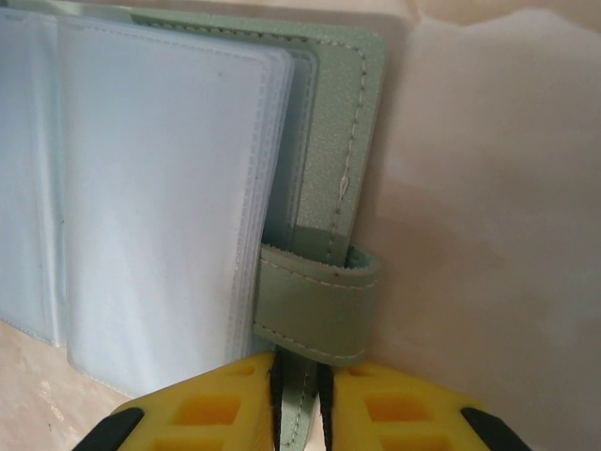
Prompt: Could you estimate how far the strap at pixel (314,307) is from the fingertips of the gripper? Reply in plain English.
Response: From the fingertips, the distance to the strap at pixel (314,307) comes to 2.8 cm.

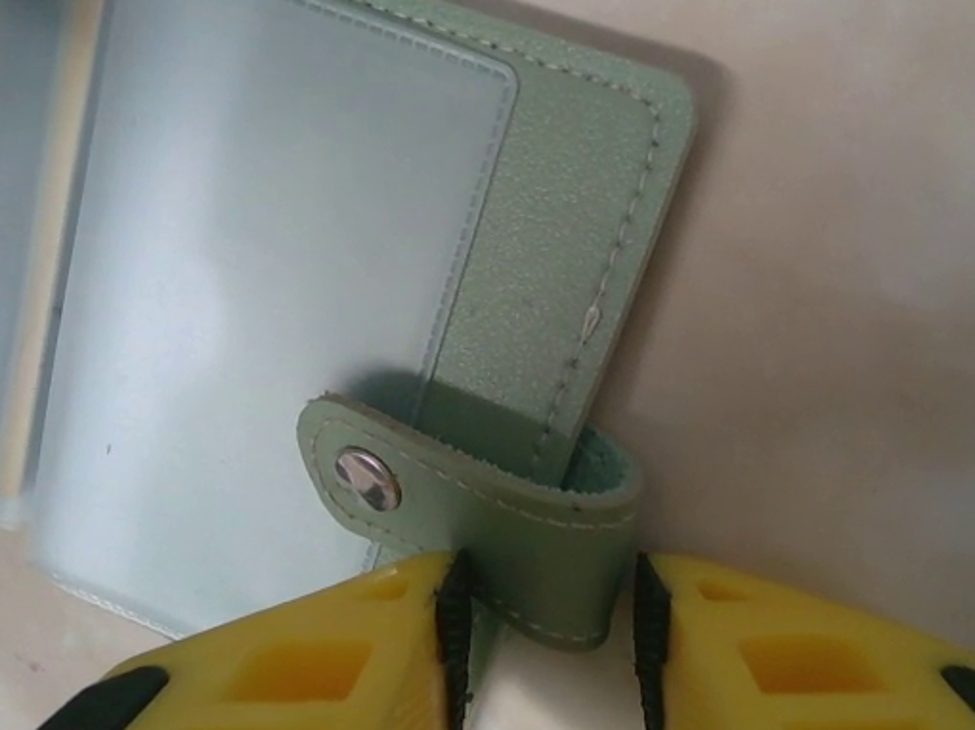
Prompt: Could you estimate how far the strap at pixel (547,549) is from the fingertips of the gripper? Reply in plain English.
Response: From the fingertips, the distance to the strap at pixel (547,549) comes to 1.2 cm.

